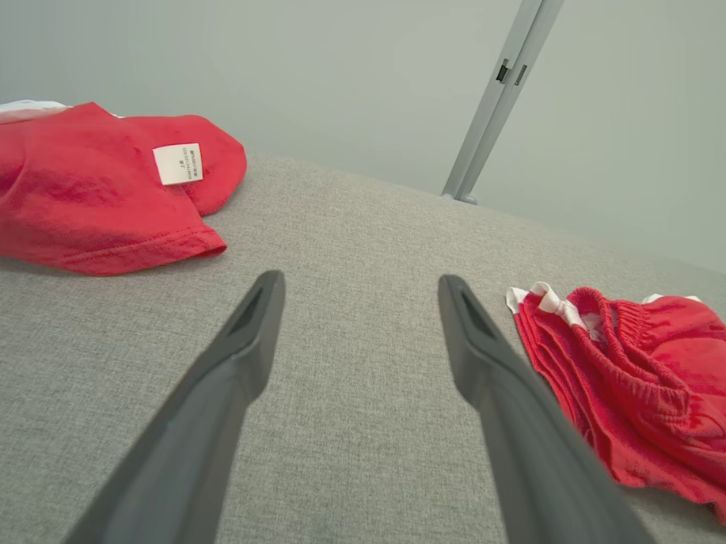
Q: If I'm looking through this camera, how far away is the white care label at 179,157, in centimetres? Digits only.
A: 25.7
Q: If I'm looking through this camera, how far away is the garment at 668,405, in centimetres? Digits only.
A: 19.0
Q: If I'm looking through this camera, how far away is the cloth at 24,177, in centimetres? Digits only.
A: 18.6
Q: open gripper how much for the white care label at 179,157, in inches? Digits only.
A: 1.1
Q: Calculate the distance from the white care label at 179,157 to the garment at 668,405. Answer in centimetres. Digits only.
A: 31.7
